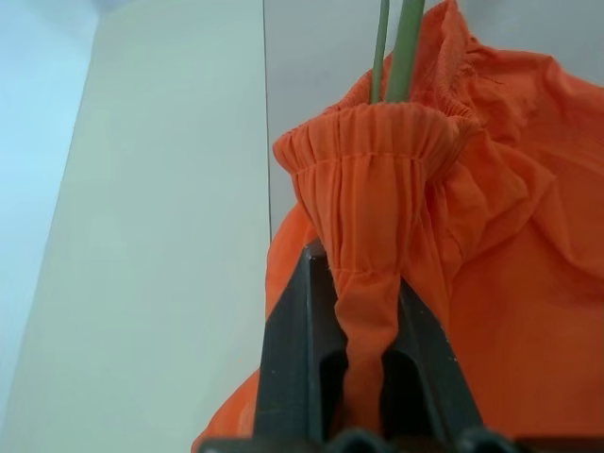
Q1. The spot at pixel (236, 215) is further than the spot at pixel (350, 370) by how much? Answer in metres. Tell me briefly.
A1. The spot at pixel (236, 215) is 0.306 metres farther back.

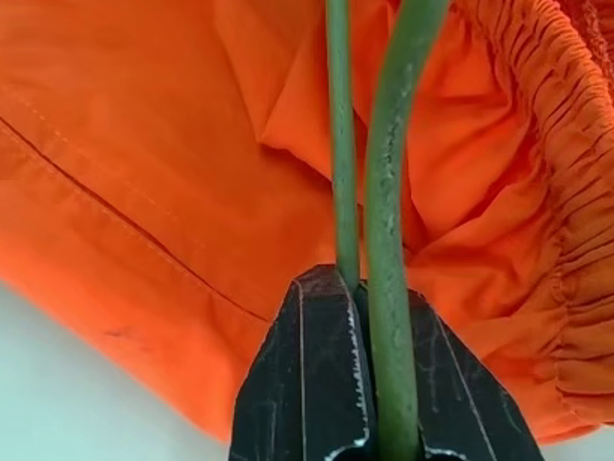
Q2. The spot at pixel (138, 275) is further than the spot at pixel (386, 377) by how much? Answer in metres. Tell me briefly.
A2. The spot at pixel (138, 275) is 0.085 metres farther back.

